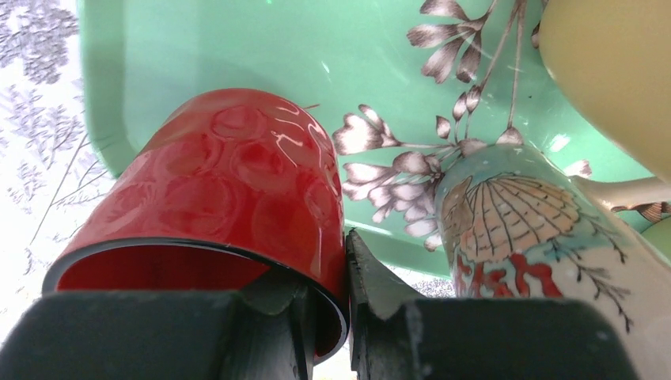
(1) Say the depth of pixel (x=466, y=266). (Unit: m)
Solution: I'd say 0.159 metres.
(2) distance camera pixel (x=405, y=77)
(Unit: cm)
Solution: I'd say 17.4 centimetres.
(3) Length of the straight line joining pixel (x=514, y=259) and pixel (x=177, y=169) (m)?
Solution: That's roughly 0.127 metres.
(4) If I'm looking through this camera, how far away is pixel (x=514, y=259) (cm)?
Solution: About 13.4 centimetres.
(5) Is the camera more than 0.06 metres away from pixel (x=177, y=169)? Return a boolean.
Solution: True
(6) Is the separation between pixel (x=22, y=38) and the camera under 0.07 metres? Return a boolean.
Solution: False
